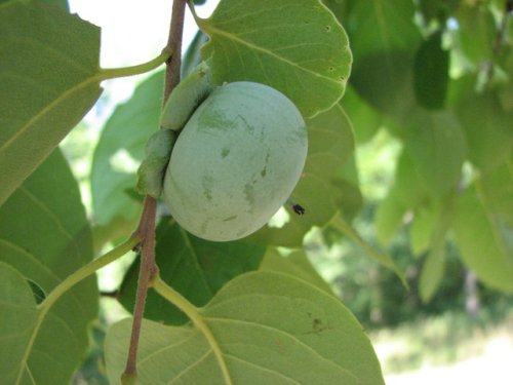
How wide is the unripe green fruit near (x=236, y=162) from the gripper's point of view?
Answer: Somewhere near 24 millimeters.
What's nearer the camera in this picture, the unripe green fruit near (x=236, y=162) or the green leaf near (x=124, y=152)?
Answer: The unripe green fruit, by the look of it.
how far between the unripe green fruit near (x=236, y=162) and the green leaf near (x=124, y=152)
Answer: My estimate is 146 millimeters.
